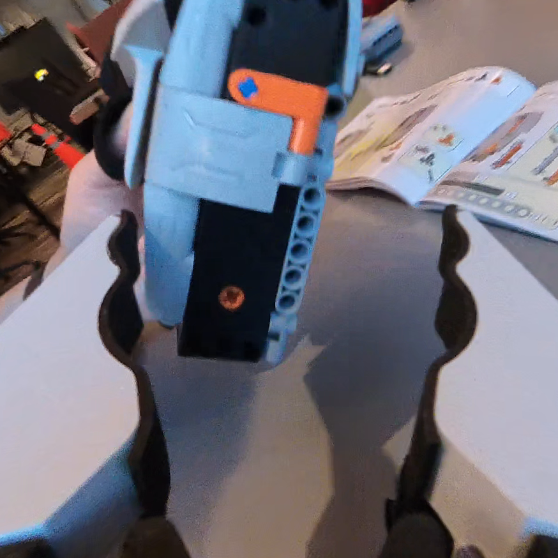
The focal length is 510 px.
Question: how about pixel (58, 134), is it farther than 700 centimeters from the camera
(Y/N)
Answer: N.

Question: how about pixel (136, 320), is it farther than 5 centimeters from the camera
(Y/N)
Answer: Y.

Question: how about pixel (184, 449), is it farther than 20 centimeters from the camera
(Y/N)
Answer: Y.

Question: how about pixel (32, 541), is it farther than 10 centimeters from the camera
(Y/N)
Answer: N.

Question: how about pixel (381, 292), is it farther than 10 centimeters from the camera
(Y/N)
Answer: Y.

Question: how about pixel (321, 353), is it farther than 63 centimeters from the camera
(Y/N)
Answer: N.

